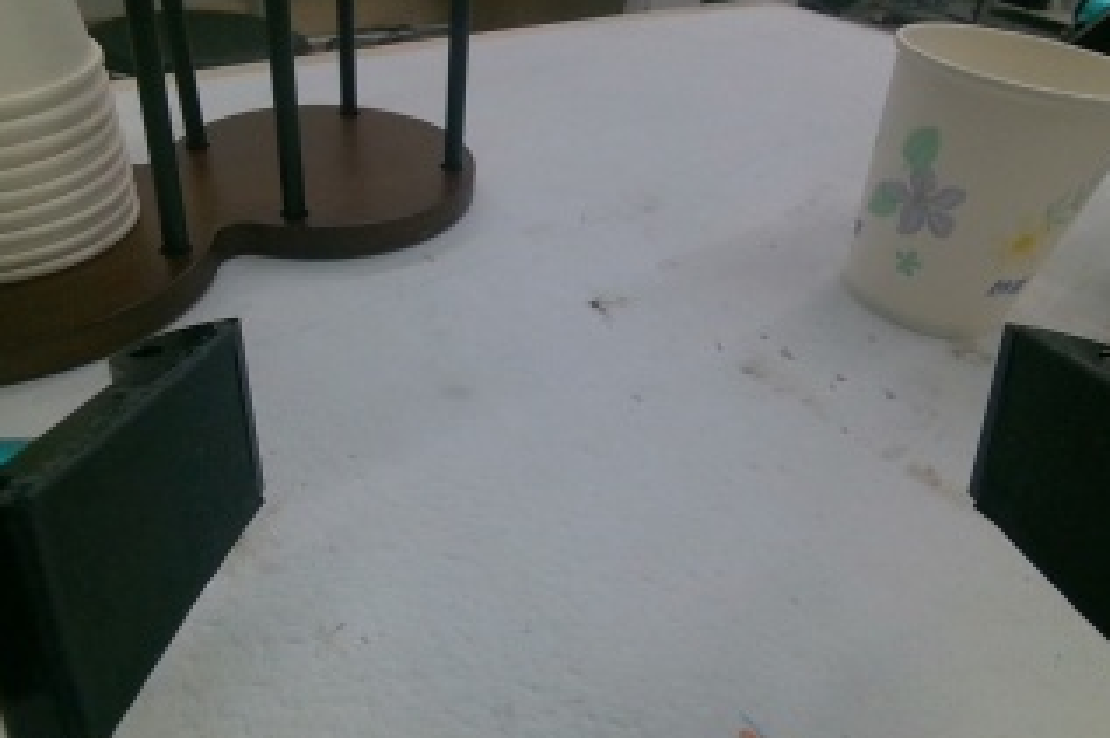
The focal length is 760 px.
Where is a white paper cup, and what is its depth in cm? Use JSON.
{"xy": [1017, 110], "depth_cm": 19.5}
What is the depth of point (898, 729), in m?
0.133
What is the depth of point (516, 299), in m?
0.233
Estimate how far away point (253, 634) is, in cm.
13.4
